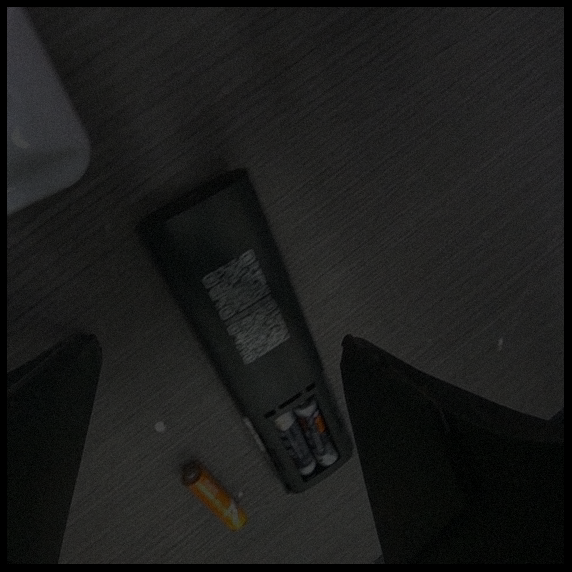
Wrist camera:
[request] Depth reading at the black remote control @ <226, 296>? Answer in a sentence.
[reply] From the lens, the black remote control @ <226, 296> is about 0.153 m away.
